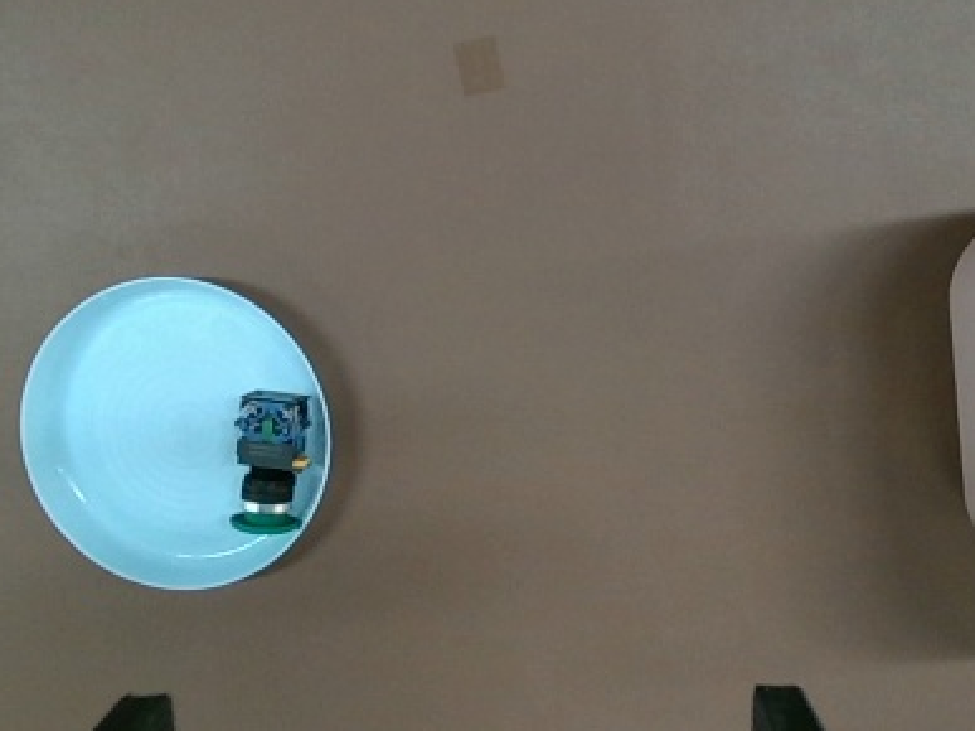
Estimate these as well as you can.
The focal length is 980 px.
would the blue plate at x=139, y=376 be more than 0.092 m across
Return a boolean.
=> True
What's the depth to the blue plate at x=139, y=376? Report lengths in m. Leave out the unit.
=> 0.578
